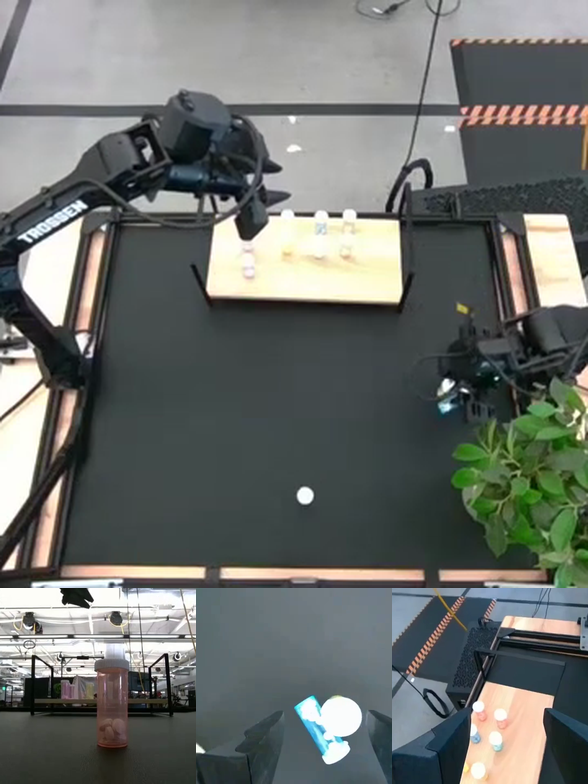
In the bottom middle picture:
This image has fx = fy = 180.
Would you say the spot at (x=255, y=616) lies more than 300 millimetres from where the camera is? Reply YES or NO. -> NO
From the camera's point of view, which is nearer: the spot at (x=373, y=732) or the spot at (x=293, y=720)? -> the spot at (x=373, y=732)
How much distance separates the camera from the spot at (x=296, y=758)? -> 187 millimetres
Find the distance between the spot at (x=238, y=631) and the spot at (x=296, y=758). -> 151 millimetres
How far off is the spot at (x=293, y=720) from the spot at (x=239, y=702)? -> 63 millimetres
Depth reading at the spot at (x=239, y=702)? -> 198 millimetres
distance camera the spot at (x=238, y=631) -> 196 millimetres
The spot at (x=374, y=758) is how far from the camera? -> 170 millimetres
